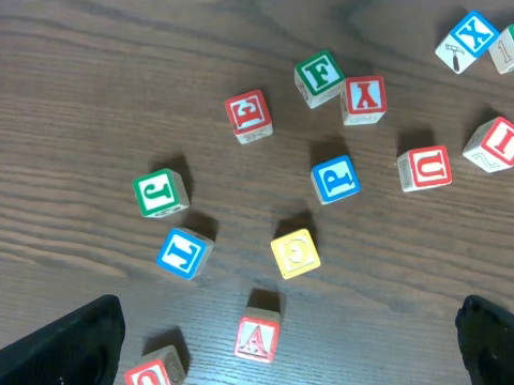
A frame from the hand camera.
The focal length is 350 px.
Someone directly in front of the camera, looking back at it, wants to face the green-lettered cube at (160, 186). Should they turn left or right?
right
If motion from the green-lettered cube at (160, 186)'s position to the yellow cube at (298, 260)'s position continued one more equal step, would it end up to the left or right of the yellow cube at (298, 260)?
right
